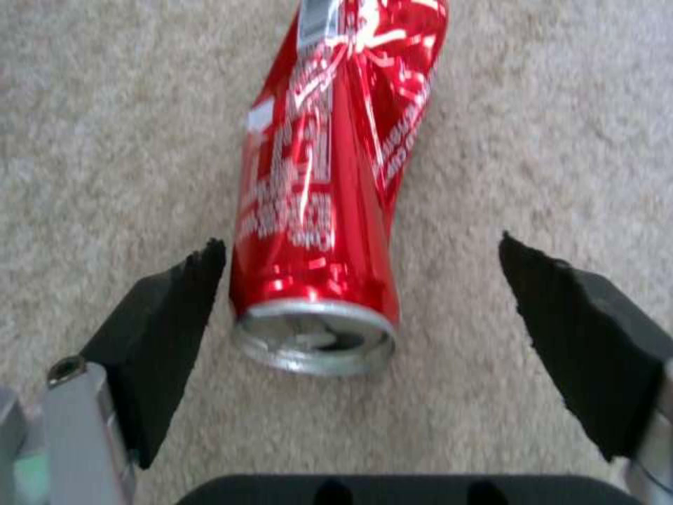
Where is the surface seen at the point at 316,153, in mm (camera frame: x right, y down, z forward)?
(-6, -23, 104)

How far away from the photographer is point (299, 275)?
3.67 inches

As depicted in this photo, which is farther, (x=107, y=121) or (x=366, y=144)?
(x=107, y=121)

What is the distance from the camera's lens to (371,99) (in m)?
0.121

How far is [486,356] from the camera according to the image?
0.435ft

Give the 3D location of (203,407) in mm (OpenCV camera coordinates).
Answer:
(-52, 45, 133)

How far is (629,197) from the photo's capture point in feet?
0.488

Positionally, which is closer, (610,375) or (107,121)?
(610,375)

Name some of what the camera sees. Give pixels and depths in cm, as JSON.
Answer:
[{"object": "beige carpet floor", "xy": [105, 140], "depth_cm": 17.6}, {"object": "crushed red can", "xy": [330, 189], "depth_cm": 10.0}]

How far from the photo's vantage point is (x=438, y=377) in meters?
0.132

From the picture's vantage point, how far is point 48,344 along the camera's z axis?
0.464 feet

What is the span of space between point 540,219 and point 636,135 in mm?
59

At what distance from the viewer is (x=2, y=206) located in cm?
16.7

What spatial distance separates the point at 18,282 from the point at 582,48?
28.5cm

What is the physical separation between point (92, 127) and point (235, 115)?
7.7cm

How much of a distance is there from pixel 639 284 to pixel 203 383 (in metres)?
0.178

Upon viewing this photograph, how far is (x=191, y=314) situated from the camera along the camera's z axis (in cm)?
10.0

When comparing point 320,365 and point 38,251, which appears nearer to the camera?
point 320,365
